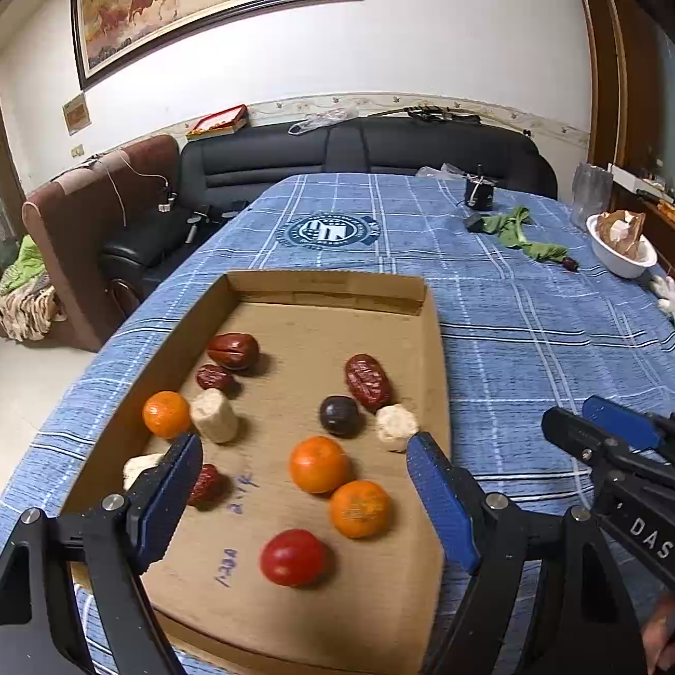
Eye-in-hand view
Would the camera flash's light be stronger by the time it reached the red tomato located at (293, 557) than at the dark plum?
yes
Suppose both were swapped for identical balls at the same spots. Which ball would appear tinier, the red tomato located at (293, 557) or the dark plum?
the dark plum
Treating the picture as a map oriented with north at the top, which is further south: the dark plum or the red tomato located at (293, 557)?
the red tomato
